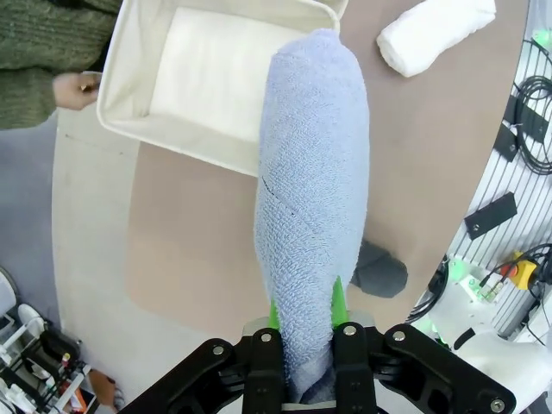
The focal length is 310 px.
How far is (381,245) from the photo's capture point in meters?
0.535

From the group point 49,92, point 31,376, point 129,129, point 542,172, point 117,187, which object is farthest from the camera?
point 31,376

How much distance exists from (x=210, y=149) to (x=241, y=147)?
0.231 feet

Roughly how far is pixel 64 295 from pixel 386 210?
90.64 inches

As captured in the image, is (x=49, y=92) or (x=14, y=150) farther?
(x=14, y=150)

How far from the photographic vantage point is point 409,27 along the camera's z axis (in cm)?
34.6

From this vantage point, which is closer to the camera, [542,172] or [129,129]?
[129,129]

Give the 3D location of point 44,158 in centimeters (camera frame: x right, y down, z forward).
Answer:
(-140.7, -31.6, 153.7)

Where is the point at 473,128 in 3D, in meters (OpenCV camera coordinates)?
(0.339, -0.139, 0.445)

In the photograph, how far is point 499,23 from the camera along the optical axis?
0.372 meters

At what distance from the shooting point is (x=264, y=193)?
0.141 meters

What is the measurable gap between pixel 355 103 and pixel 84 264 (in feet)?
6.776

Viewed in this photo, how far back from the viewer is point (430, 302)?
681 millimetres

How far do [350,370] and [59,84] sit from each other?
0.597 meters

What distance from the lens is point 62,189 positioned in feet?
5.186

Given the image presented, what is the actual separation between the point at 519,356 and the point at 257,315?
0.522 m

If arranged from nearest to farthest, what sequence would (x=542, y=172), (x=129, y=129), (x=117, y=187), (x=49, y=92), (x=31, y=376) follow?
(x=129, y=129), (x=49, y=92), (x=542, y=172), (x=117, y=187), (x=31, y=376)

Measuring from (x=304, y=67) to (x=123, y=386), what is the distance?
287.7cm

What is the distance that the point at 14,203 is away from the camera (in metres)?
1.702

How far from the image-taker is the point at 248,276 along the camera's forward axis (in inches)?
23.00

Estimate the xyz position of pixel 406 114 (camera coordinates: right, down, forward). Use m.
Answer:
(0.212, -0.153, 0.455)

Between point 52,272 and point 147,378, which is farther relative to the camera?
point 147,378

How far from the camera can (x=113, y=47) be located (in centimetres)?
34.0
